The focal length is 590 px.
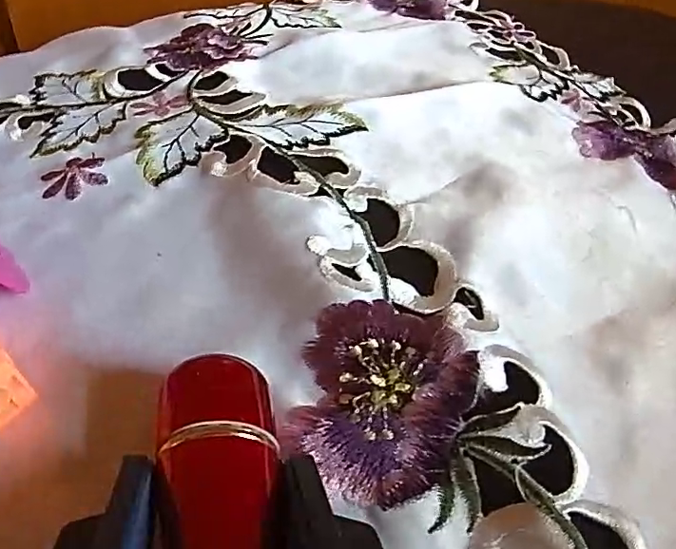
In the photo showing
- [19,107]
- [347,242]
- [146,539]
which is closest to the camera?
[146,539]

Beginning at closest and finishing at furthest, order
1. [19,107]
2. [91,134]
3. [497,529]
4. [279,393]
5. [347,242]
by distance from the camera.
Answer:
[497,529] < [279,393] < [347,242] < [91,134] < [19,107]

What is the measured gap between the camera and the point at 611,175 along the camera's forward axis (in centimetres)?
22.9

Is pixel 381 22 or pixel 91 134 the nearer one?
pixel 91 134

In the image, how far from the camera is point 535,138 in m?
0.244

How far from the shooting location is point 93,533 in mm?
83

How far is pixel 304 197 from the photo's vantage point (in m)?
0.202

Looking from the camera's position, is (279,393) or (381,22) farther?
(381,22)

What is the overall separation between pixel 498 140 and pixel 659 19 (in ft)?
1.177

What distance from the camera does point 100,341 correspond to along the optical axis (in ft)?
0.503

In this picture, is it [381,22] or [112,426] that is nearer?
[112,426]

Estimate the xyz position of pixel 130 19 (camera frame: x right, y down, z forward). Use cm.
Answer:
(-14.6, -19.5, 38.8)

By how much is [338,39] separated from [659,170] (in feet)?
0.593

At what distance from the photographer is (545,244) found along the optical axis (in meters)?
0.192

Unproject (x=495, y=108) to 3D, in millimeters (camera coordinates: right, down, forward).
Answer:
(76, -77, 261)

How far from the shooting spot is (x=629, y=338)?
0.163m

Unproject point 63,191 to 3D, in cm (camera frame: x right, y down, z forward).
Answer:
(-10.4, -3.4, 20.5)

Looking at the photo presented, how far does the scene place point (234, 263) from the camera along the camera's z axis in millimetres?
178

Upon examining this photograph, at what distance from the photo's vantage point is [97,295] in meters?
0.166

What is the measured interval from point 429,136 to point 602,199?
0.249 feet

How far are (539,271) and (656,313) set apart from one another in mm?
43

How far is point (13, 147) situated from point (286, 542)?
216mm

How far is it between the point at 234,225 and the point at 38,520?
0.369ft
